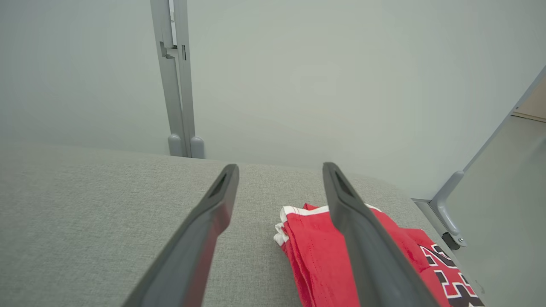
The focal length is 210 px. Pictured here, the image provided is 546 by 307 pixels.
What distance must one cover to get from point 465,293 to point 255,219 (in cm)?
26.1

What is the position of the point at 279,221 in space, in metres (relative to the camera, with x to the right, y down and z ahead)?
(0.010, 0.096, 0.294)

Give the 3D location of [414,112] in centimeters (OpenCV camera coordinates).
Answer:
(43.5, -12.1, 63.1)

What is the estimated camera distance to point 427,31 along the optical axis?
507mm

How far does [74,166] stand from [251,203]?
11.29 inches

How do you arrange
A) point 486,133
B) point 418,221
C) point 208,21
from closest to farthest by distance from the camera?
1. point 418,221
2. point 208,21
3. point 486,133

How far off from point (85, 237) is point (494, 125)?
1.048 meters

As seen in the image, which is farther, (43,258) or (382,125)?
(382,125)

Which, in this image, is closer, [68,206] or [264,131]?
[68,206]

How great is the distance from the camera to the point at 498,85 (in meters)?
0.581

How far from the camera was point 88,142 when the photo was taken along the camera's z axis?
668 mm

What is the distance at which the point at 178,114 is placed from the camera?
624 millimetres

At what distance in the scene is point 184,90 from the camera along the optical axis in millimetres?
584

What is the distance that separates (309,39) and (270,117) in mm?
232

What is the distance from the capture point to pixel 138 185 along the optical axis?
0.306m

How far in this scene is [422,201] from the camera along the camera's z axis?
2.814ft

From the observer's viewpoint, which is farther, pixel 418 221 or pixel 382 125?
pixel 382 125

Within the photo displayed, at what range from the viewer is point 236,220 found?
283mm

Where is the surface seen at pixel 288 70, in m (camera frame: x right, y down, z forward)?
(0.044, -0.216, 0.557)

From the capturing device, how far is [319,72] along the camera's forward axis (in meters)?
0.561

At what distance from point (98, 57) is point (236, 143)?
42.8cm

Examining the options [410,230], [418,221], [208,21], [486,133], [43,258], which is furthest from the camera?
[486,133]

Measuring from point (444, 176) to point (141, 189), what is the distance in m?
0.968
